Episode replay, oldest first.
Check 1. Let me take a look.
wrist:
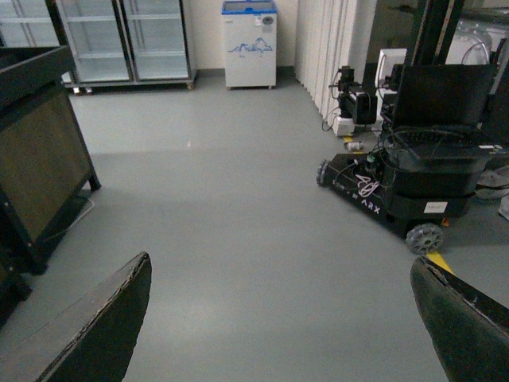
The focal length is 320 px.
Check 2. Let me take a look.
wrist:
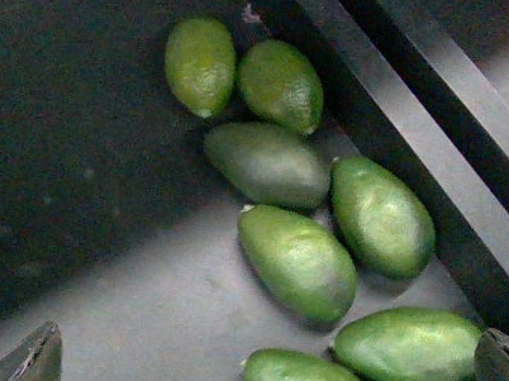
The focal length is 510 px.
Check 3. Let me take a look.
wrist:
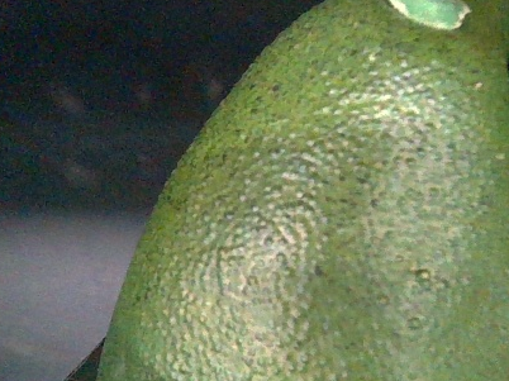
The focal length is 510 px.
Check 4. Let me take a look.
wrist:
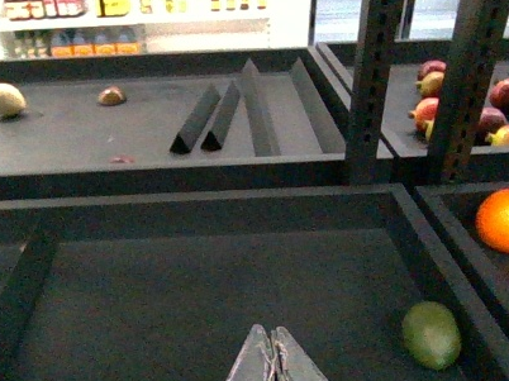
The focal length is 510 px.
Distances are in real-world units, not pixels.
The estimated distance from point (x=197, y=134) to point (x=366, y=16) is 52.6 cm.
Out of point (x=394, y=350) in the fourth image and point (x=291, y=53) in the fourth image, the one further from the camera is point (x=291, y=53) in the fourth image.
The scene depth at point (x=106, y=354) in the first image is 7.6 cm.
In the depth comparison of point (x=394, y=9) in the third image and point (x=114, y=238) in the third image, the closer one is point (x=394, y=9) in the third image.
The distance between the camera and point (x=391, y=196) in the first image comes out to 114.3 cm.
